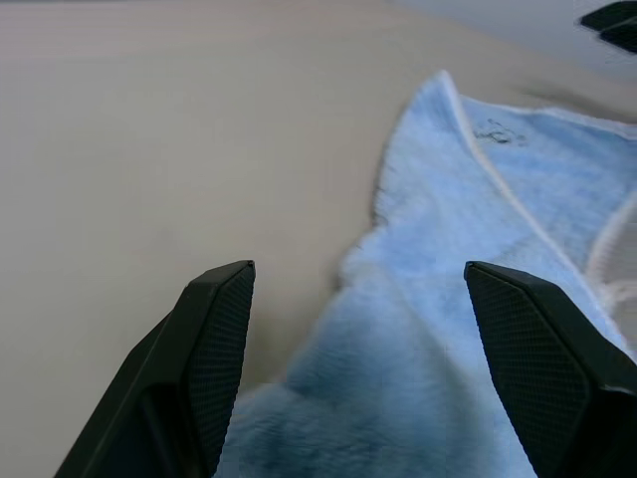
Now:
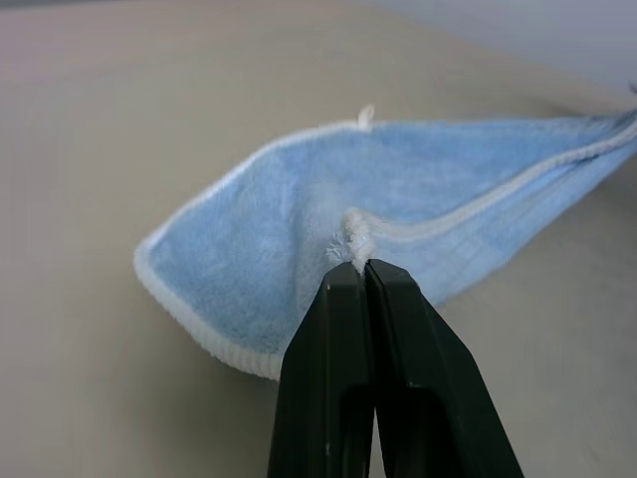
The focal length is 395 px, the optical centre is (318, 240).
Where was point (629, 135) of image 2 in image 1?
out of view
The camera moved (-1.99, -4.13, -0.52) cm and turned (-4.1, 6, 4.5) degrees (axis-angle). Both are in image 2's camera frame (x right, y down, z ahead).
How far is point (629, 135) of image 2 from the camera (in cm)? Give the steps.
Match in image 1: out of view, so can't triangulate
Depth by eye ≈ 26.5 cm
